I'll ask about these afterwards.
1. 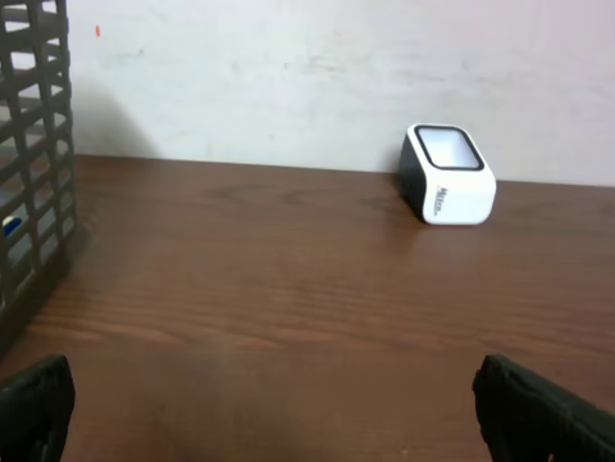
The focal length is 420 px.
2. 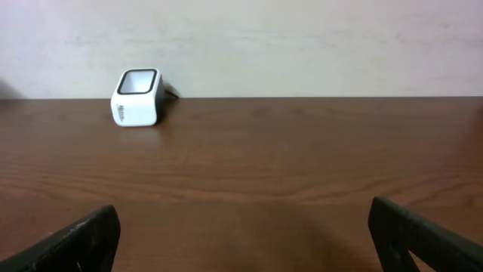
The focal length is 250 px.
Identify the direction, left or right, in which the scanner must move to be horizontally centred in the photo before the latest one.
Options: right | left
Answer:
left
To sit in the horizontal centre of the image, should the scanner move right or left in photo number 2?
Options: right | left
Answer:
right
